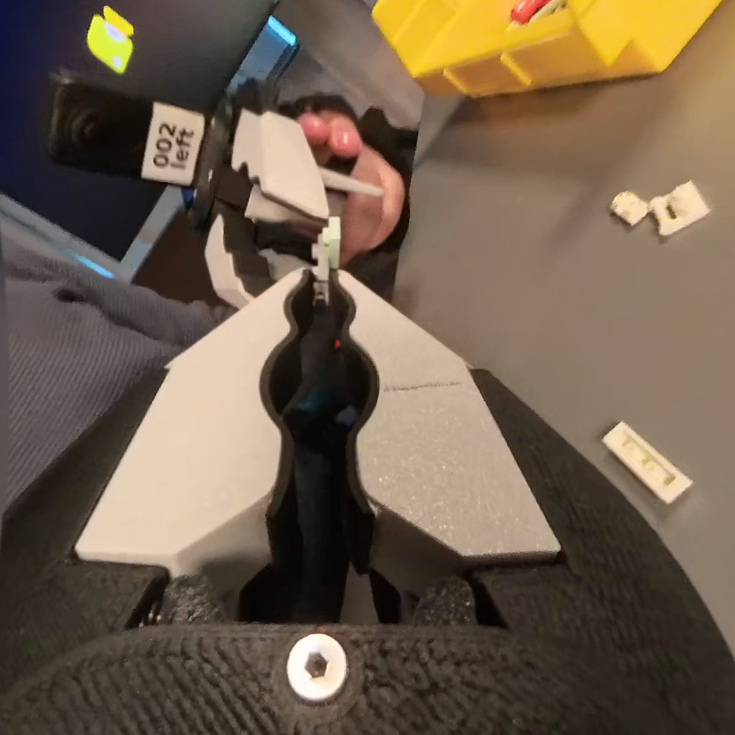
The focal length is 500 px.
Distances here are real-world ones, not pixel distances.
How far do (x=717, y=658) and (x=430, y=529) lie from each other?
0.106 ft

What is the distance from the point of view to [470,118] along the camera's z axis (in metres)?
0.37

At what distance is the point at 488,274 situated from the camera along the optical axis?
0.25 metres

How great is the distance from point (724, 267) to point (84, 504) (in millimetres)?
180

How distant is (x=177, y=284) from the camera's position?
3005mm

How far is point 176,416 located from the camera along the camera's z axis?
8.4 centimetres

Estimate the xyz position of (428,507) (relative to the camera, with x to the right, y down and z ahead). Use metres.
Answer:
(0.008, 0.019, 0.073)

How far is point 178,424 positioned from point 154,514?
1.7 cm

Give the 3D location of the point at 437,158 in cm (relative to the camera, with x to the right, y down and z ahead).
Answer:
(5.2, -16.4, 38.2)

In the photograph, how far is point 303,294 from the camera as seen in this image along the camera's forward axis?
0.397ft

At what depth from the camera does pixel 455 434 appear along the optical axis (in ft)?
0.28

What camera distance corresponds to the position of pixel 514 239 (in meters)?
0.25

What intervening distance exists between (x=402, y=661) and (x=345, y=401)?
1.438 ft

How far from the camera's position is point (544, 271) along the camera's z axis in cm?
22.2

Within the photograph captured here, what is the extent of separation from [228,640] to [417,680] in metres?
0.02

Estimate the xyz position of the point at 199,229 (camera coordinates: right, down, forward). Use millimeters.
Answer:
(-90, -73, 251)

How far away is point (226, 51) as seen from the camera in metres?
1.38
